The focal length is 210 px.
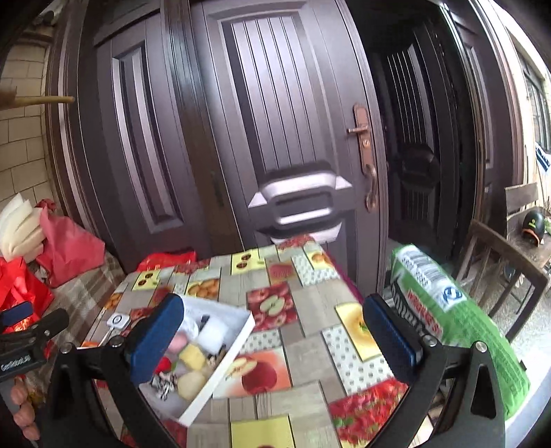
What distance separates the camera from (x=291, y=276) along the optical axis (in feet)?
1.961

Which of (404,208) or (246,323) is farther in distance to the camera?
(404,208)

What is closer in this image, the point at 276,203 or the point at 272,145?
the point at 272,145

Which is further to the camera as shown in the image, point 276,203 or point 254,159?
point 276,203

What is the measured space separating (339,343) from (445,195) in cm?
151.8

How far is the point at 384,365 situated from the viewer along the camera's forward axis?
11.01 inches

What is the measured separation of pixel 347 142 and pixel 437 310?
31.45 inches

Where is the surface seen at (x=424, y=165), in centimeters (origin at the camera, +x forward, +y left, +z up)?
(134.3, -116.5, 46.6)

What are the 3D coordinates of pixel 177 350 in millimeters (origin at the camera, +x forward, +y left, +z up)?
(372, 214, -275)

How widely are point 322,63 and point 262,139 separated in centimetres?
47.2

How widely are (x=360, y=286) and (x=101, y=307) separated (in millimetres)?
1394

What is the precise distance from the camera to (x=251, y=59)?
74.6 cm

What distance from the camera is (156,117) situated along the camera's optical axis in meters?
0.785

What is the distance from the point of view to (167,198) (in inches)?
36.76

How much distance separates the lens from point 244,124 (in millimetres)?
857

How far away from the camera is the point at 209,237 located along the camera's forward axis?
39.71 inches

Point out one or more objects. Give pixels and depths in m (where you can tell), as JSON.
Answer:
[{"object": "box", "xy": [237, 342], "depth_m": 0.389}, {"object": "wooden chair", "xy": [502, 262]}, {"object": "large green bag", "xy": [456, 331]}]

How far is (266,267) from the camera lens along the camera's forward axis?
2.233 feet
